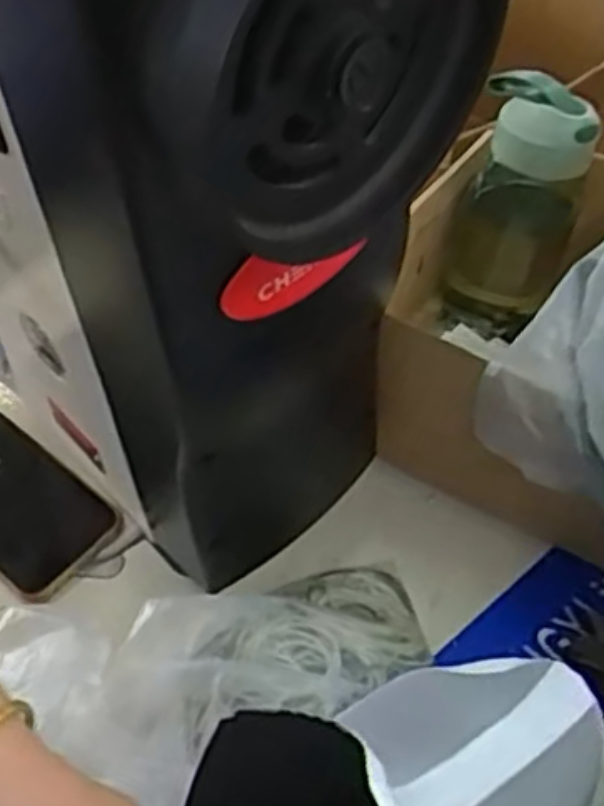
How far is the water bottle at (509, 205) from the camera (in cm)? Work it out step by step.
Opposite edges: (550, 75), (481, 332)
Real size ~ 18.4 cm
Size in pixels = sqrt((550 - 481)**2 + (332 - 75)**2) = 266 px
Focal length ~ 930 px
Distance from the camera = focal length * real size / size in pixels = 930 * 18.4 / 266 = 64.3 cm
